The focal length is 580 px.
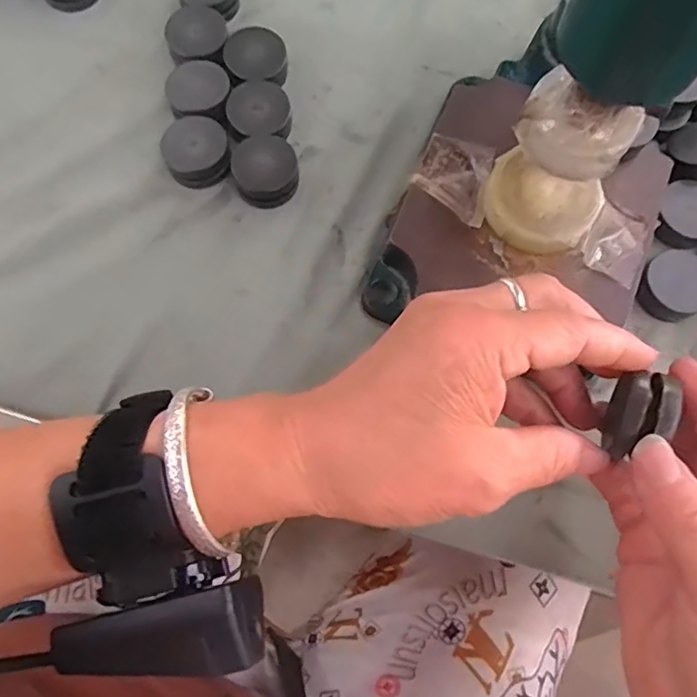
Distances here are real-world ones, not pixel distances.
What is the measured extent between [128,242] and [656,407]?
0.24 metres

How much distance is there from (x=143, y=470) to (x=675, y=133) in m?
0.31

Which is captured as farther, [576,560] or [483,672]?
[483,672]

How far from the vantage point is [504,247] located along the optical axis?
0.27m

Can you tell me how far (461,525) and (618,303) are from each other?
0.12 meters

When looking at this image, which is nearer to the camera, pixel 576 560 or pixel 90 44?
pixel 576 560

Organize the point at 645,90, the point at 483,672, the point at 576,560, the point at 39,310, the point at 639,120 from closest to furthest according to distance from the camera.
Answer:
the point at 645,90 → the point at 639,120 → the point at 576,560 → the point at 39,310 → the point at 483,672

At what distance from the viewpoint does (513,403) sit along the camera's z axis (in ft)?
0.76

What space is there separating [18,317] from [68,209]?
0.06 metres

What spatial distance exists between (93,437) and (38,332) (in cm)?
11.7

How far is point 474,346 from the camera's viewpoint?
0.568 ft

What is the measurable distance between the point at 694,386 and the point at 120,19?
34.5cm

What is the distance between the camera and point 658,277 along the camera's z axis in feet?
0.94

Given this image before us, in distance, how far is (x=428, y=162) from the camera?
0.28m

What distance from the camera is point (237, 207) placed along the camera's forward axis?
0.30 metres

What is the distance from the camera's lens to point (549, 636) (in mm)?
325

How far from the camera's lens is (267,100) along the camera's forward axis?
30.6 centimetres

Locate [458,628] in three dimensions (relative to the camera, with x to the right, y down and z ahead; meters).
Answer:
(0.061, 0.156, 0.322)

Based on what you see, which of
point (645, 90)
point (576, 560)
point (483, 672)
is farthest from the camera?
point (483, 672)

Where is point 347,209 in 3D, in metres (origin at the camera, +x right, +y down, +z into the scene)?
(-0.001, -0.071, 0.300)

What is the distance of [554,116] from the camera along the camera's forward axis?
20.5 centimetres

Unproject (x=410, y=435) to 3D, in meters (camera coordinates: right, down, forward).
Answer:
(0.018, 0.026, 0.175)

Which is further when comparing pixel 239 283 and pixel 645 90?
pixel 239 283
